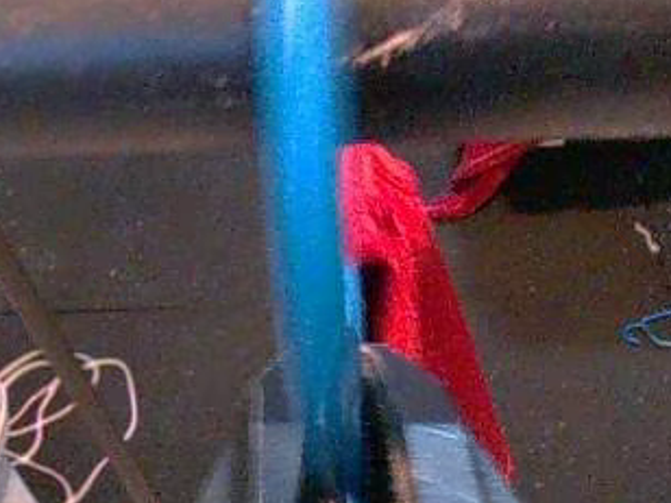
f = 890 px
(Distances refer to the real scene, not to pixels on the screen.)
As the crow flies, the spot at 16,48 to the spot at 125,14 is 1.3 cm.
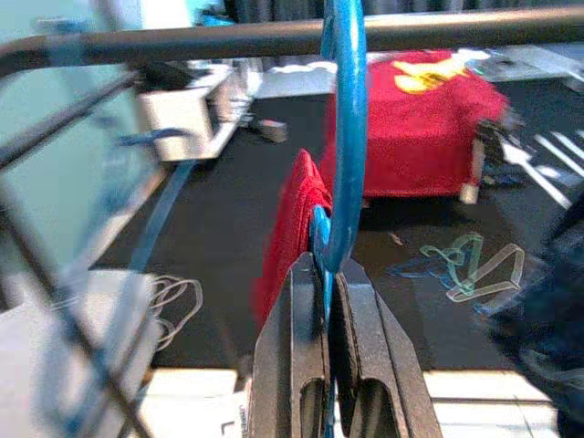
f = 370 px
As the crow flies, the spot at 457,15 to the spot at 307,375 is 21.0 cm.
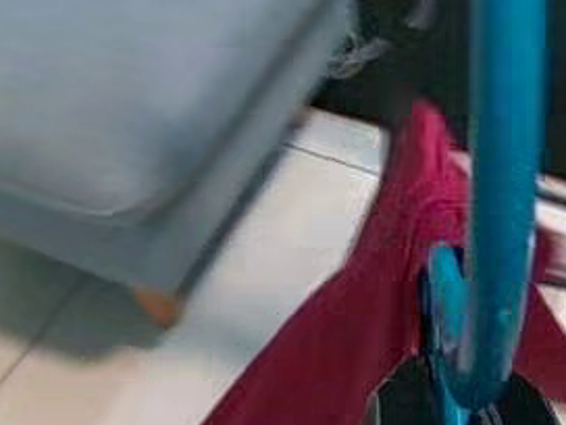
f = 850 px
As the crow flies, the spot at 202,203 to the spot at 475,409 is 83.6 cm.
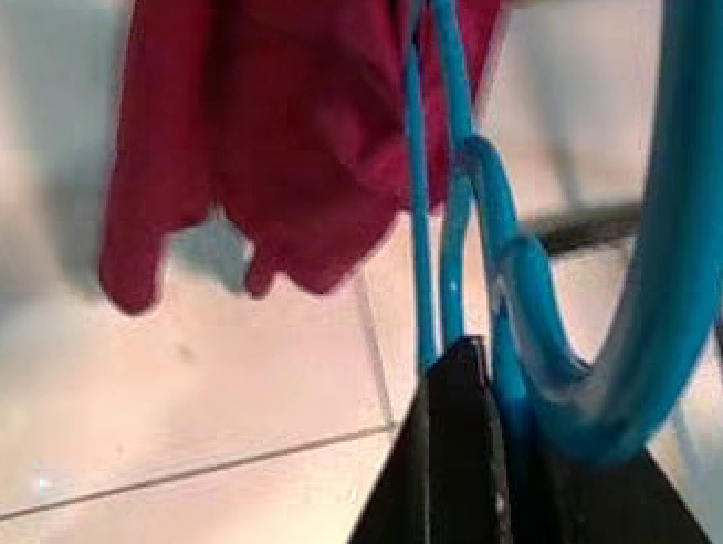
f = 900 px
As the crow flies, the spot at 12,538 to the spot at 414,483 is 76.9 cm.
